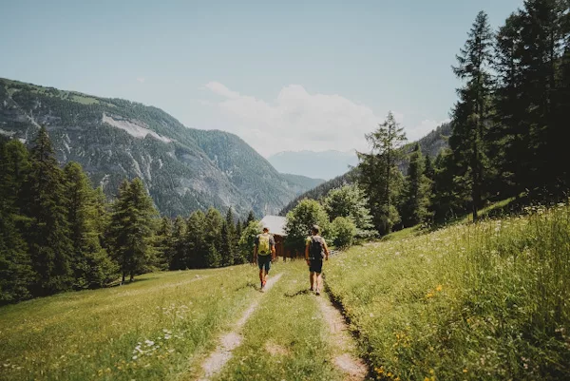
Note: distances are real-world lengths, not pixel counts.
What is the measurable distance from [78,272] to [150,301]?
34197mm

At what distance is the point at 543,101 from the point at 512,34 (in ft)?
22.5

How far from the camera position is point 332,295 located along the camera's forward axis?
1209 cm

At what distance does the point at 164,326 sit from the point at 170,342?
133 centimetres

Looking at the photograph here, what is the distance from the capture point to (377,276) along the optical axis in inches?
394

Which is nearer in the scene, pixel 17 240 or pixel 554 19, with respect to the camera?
pixel 554 19

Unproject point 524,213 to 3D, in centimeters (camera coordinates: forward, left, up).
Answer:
(1052, -866, -82)

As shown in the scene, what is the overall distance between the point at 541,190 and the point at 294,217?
890 inches

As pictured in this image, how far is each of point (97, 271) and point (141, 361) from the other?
1721 inches

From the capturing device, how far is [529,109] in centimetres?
2366

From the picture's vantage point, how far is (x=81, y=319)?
1495 centimetres

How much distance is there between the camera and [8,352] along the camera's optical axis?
1102 cm

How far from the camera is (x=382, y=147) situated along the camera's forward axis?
119ft

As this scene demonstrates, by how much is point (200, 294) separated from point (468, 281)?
11.3 metres

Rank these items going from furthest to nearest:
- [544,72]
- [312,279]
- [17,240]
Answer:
[17,240], [544,72], [312,279]

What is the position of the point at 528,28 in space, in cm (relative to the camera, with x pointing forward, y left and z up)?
(2325, -1943, 1288)

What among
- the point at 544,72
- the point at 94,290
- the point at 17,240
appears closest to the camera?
the point at 544,72

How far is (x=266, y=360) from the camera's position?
250 inches

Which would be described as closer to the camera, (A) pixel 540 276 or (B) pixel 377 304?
(A) pixel 540 276

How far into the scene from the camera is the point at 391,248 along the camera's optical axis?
13.6m

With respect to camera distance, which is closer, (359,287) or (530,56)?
(359,287)

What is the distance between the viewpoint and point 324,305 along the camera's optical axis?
35.5 ft

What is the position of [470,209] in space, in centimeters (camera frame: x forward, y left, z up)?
(3916, -2495, -255)
